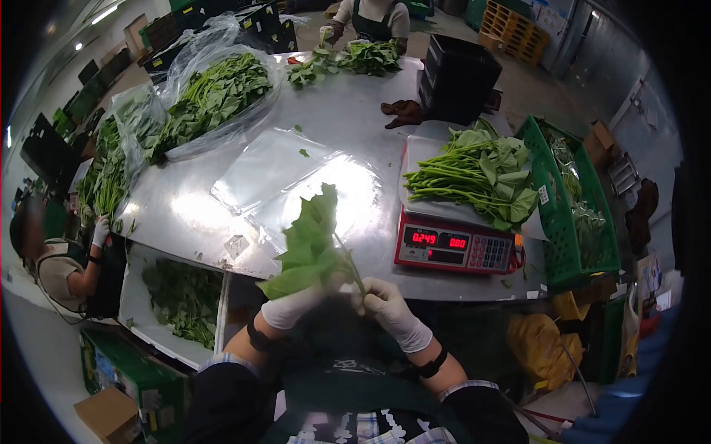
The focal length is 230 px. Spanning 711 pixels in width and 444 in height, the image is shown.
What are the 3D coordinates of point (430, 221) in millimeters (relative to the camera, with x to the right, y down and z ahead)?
(182, 5, 451)

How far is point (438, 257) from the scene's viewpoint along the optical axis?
18.48 inches

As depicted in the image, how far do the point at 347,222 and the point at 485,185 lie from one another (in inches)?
13.00

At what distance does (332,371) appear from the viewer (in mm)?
322

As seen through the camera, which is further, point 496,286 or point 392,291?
point 496,286

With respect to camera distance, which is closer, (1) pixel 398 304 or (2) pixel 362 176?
(1) pixel 398 304

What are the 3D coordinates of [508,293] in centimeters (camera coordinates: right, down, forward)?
(43.1, 19.3, 45.6)

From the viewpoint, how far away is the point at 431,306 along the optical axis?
2.355ft

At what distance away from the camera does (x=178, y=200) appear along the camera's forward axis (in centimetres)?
59.9

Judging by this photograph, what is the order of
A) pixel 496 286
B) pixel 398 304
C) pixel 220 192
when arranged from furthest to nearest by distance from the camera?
pixel 220 192 > pixel 496 286 > pixel 398 304

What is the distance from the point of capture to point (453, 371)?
12.91 inches

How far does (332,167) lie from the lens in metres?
0.604

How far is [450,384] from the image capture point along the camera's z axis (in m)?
0.313

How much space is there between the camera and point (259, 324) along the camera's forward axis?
308mm

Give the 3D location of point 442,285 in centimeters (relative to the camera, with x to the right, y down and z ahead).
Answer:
(23.2, 15.5, 48.3)

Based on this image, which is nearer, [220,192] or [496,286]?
[496,286]

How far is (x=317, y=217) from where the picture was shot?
259mm

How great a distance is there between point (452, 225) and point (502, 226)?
11.2 centimetres

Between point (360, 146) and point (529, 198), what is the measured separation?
47.2 centimetres

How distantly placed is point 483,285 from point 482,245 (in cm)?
11.6

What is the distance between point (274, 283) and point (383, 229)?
38.1 centimetres

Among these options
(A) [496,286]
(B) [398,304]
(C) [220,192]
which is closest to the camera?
(B) [398,304]

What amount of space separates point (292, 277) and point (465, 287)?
0.447m
